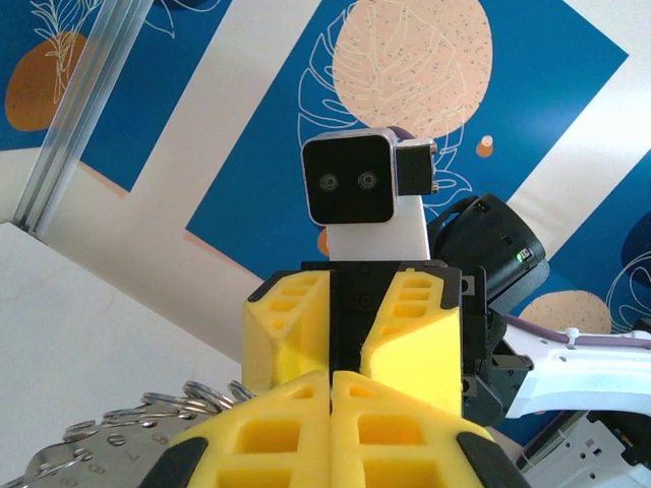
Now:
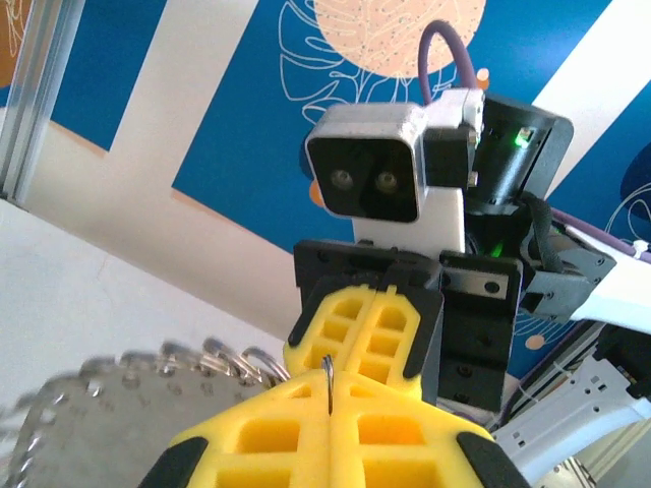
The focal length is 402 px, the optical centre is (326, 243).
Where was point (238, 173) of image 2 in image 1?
[250, 220]
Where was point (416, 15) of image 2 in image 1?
[426, 86]
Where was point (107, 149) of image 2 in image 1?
[128, 190]
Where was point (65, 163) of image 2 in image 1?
[87, 200]
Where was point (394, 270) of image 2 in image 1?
moved
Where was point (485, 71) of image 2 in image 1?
[489, 138]
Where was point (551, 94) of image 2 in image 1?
[551, 162]
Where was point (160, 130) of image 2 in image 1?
[180, 175]
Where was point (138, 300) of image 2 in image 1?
[141, 337]
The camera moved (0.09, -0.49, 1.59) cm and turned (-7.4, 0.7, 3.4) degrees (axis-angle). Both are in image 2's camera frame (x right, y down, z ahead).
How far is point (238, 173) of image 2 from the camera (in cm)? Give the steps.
Same point in image 1: (250, 220)
Lens distortion: small
Without the rotation = (250, 220) rotated by (7.4, -0.7, -3.4) degrees = (241, 172)
Shift in x = 241 - 238 = 3 px, too small to triangulate
Estimated depth ≈ 65.8 cm
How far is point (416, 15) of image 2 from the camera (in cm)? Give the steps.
Same point in image 1: (426, 86)
Lens distortion: small
Without the rotation = (426, 86) rotated by (7.4, -0.7, -3.4) degrees = (415, 17)
Shift in y = 17 - 15 = 2 px, too small to triangulate
Estimated depth ≈ 55.9 cm
